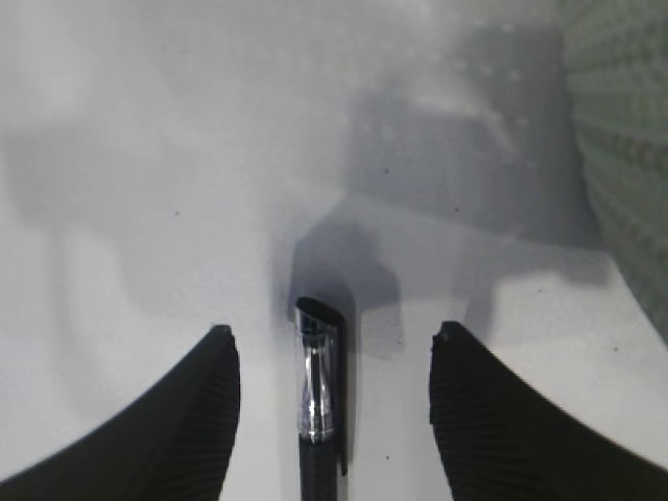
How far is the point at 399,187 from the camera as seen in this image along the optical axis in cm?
12.7

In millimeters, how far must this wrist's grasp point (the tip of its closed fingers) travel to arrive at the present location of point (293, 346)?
23

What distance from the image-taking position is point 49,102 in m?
0.138

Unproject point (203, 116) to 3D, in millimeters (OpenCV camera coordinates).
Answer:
(-34, -29, 132)

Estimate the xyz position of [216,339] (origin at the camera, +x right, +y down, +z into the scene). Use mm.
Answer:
(-25, 22, 106)

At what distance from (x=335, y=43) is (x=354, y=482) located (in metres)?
0.119

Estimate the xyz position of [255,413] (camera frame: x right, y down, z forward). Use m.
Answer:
(-0.023, 0.053, 0.147)

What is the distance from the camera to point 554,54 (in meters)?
0.116

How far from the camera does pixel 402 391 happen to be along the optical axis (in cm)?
13.9

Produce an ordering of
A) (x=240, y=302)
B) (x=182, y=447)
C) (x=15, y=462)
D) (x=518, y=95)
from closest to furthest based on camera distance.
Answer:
(x=182, y=447) → (x=518, y=95) → (x=240, y=302) → (x=15, y=462)

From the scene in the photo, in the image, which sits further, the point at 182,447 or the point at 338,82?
the point at 338,82

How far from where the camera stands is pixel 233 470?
153 millimetres

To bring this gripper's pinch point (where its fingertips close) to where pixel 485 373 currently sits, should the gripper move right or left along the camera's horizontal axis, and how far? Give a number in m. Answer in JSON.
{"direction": "right", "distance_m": 0.028}

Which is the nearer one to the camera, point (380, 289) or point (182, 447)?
point (182, 447)

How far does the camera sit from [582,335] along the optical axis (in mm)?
128

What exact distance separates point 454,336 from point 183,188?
3.11 inches

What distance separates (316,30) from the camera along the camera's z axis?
12.3 centimetres

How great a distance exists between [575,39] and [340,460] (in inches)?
4.77

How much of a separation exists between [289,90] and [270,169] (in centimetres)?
2.0

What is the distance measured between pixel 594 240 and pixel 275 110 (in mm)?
83

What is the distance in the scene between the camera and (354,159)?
128 mm

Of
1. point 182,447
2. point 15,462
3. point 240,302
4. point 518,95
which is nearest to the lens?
point 182,447

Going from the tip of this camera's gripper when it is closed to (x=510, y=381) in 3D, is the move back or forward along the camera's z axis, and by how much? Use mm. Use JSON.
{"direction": "back", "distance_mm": 32}

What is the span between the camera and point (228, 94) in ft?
0.424

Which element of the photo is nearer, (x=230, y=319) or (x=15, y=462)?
(x=230, y=319)

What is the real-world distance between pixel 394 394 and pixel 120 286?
8.2 cm

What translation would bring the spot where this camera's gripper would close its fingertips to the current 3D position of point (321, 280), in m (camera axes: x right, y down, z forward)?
(-0.003, -0.012, 0.015)
